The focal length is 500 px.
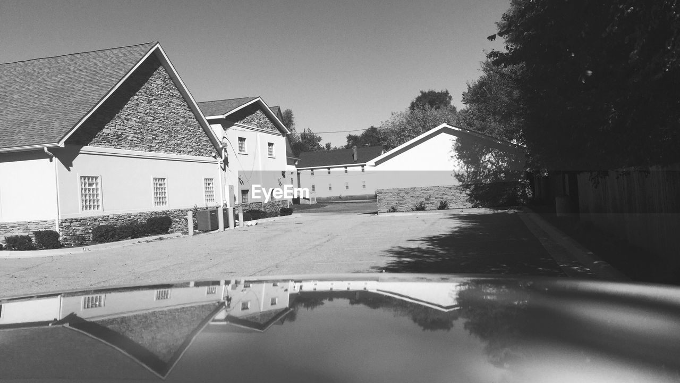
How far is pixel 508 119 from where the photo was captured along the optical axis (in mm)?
24656

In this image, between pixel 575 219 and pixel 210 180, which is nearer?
pixel 575 219

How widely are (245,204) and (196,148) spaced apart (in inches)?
219

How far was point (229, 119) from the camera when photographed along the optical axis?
28734 millimetres

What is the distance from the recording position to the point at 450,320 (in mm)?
2082

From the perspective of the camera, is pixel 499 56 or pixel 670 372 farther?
pixel 499 56

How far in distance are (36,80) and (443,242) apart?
18.4 m

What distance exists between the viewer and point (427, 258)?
1032 centimetres

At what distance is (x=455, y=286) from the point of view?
114 inches

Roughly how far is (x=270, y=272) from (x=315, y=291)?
694cm

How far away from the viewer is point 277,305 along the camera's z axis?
2.51 meters

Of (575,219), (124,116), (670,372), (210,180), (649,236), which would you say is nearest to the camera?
(670,372)

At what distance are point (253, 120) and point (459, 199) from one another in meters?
13.4

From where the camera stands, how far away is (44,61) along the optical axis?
22.6 metres

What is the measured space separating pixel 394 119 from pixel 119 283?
1970 inches

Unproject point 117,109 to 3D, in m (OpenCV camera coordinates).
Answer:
(-8.72, -3.19, 19.56)

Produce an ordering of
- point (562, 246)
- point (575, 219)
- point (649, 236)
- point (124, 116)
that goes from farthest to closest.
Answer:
1. point (124, 116)
2. point (575, 219)
3. point (562, 246)
4. point (649, 236)

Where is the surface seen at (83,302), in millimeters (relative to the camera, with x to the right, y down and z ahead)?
(-1428, 616, 2779)

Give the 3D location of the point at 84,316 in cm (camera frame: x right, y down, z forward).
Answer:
(-121, 59, 237)

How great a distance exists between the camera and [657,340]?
68.7 inches

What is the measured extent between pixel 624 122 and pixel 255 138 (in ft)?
88.5

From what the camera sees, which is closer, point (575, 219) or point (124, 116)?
point (575, 219)

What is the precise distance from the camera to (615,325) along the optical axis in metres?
1.94
